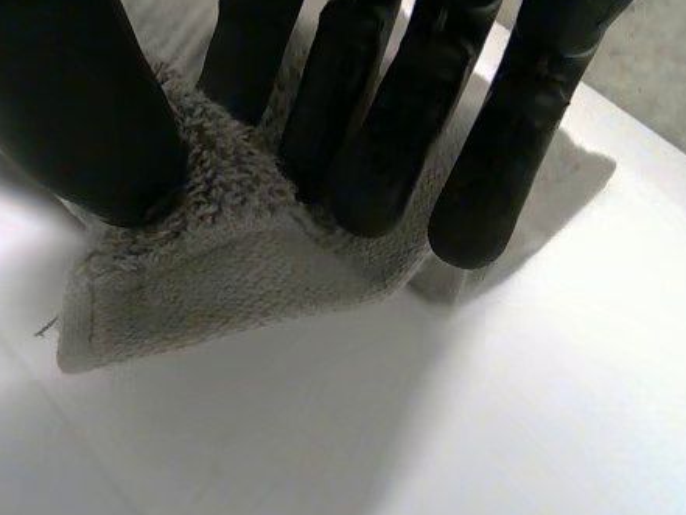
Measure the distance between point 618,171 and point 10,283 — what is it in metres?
0.351

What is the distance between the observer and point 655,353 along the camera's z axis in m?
0.224

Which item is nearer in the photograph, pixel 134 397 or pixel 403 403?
pixel 134 397

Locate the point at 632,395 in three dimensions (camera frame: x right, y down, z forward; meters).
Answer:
(0.087, 0.042, 0.195)

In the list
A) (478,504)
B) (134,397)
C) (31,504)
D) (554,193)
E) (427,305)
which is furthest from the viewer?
(554,193)

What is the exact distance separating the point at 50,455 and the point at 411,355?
0.296 feet

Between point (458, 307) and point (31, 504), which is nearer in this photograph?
point (31, 504)

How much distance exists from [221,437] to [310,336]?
0.124ft

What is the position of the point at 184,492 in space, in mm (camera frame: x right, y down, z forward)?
(-27, 41, 104)

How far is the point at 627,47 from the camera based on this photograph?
52.8 centimetres

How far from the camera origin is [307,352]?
0.465 feet

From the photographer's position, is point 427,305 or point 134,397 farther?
point 427,305

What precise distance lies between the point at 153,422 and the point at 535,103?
0.094 m

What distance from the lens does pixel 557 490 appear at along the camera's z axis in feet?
0.492

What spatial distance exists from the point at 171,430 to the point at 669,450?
0.479ft

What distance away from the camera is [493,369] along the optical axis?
172 millimetres

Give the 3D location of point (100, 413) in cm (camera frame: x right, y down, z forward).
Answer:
(-4.3, 2.8, 10.6)

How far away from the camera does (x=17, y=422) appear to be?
98 millimetres

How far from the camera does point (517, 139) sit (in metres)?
0.121

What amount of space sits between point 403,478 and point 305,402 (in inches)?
1.01

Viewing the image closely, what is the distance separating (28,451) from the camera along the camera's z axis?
96 mm

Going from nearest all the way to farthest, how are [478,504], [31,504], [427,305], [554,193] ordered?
[31,504], [478,504], [427,305], [554,193]

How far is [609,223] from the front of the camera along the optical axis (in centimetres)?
29.8
